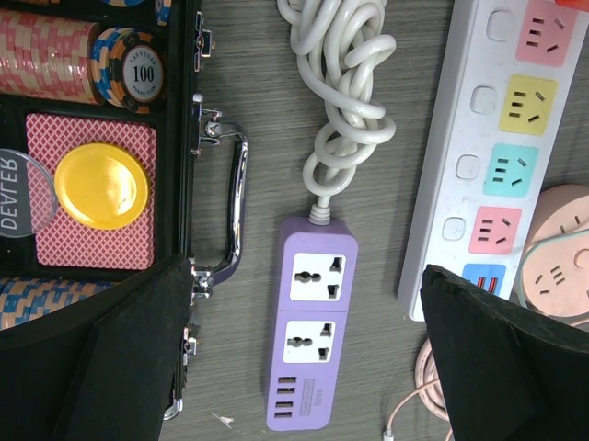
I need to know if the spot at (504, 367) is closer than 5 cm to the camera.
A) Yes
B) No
B
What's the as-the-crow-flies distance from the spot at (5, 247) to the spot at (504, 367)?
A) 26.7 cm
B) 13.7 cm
A
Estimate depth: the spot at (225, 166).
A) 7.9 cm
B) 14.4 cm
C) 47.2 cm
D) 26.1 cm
D
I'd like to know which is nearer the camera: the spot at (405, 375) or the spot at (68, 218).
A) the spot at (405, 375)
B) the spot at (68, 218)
B
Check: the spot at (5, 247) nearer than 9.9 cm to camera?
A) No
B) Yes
A
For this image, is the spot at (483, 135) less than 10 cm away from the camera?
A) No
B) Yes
A
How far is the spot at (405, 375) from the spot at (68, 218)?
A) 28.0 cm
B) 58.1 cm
A
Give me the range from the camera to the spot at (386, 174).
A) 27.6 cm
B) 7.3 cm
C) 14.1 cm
A
